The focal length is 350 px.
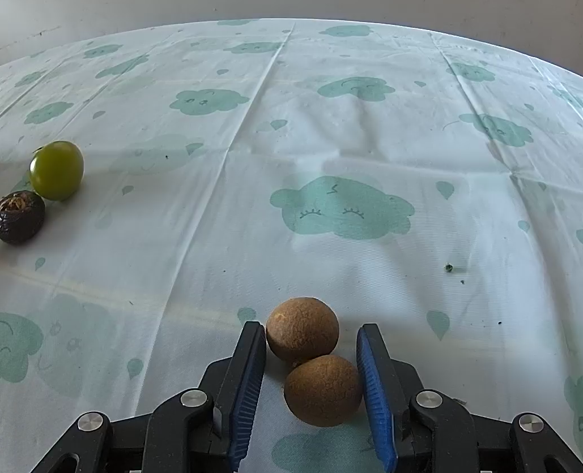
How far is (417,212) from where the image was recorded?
0.166 meters

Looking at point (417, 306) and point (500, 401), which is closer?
point (500, 401)

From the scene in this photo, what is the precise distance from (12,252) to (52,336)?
0.243ft

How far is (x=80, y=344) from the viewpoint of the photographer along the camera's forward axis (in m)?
0.122

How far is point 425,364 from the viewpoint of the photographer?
0.115m

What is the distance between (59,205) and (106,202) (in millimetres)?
37

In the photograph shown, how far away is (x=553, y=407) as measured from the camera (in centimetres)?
9.6

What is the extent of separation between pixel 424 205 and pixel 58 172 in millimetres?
203

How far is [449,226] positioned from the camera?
0.523 ft

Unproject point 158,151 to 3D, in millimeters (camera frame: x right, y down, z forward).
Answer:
(-85, -54, 206)

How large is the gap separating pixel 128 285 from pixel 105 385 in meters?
0.046

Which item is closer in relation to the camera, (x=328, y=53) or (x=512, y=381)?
(x=512, y=381)

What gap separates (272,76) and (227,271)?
200 mm

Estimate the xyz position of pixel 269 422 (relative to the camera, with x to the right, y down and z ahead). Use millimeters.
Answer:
(-8, 62, 104)

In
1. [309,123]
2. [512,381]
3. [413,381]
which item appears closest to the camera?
[413,381]

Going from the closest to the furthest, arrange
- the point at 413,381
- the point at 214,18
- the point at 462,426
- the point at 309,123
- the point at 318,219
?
1. the point at 462,426
2. the point at 413,381
3. the point at 318,219
4. the point at 309,123
5. the point at 214,18

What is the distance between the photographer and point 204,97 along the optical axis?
9.97 inches

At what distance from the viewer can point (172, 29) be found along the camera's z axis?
40.9 centimetres

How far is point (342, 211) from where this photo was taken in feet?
0.548

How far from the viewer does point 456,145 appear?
0.207 meters

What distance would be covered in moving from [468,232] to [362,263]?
5.9cm

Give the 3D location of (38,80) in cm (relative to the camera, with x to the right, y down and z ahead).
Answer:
(-35.0, -21.5, 35.0)
